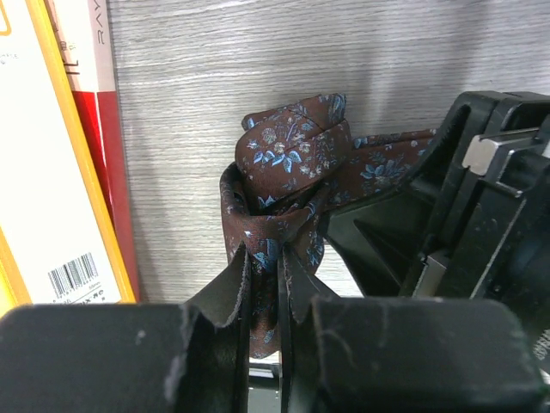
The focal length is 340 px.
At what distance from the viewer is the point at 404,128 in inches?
7.84

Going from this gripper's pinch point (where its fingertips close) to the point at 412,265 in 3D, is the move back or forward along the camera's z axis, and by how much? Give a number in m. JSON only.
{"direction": "back", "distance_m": 0.026}

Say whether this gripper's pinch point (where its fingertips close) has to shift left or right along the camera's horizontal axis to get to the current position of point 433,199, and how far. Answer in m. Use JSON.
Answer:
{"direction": "right", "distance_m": 0.062}

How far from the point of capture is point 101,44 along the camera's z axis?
0.648 feet

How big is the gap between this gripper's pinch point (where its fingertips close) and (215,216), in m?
0.10

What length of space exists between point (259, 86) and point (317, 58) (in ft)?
0.12

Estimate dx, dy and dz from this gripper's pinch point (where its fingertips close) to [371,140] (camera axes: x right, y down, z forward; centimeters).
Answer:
(6.0, -5.9, 5.1)

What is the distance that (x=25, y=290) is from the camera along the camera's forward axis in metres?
0.17

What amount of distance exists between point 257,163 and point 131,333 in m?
0.12

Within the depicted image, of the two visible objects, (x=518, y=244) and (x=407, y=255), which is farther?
(x=407, y=255)

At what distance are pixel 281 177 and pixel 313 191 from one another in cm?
2.0

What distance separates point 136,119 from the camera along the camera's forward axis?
0.728ft

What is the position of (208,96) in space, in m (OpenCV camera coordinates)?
(-0.042, -0.069, 0.210)

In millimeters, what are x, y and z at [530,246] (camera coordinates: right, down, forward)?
(74, 11, 98)

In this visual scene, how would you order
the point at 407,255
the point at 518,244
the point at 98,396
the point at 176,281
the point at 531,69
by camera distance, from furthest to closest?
the point at 176,281 > the point at 531,69 > the point at 407,255 > the point at 518,244 > the point at 98,396

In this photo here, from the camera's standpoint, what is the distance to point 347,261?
0.19m

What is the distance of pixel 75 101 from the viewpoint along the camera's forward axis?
0.20 meters

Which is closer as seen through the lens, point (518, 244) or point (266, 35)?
point (518, 244)

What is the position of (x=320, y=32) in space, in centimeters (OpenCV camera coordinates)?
(2.5, -9.9, 18.8)

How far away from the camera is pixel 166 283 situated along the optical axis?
265 mm

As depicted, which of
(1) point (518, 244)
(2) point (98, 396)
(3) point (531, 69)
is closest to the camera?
(2) point (98, 396)

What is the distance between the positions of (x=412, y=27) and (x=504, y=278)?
143 mm

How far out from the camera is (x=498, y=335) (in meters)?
0.03

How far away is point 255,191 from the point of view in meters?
0.15

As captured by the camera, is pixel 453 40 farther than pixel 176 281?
No

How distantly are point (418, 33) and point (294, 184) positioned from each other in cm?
11.6

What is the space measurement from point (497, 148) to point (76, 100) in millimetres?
215
